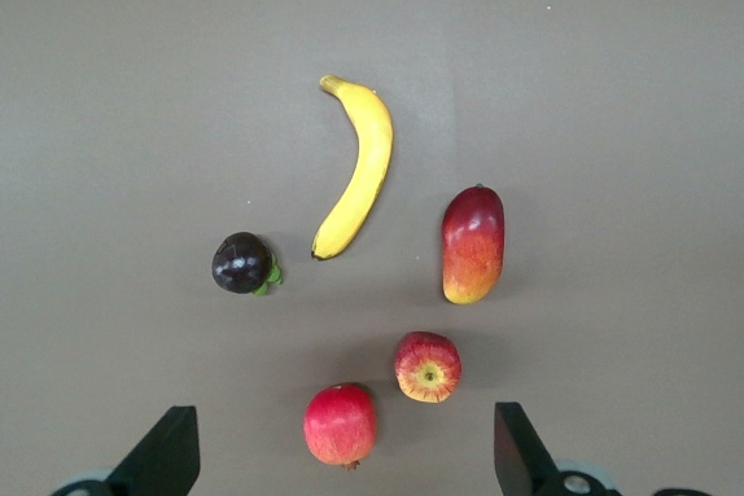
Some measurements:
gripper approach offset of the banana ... 352mm
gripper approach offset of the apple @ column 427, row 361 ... 322mm
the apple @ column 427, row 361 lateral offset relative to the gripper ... 55mm right
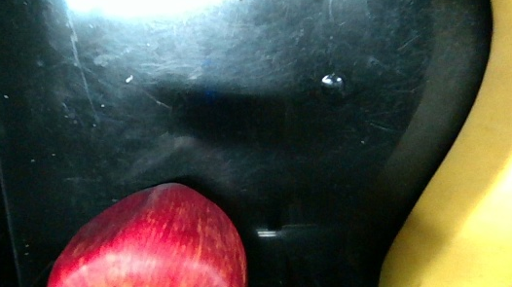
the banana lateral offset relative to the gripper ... 99mm right
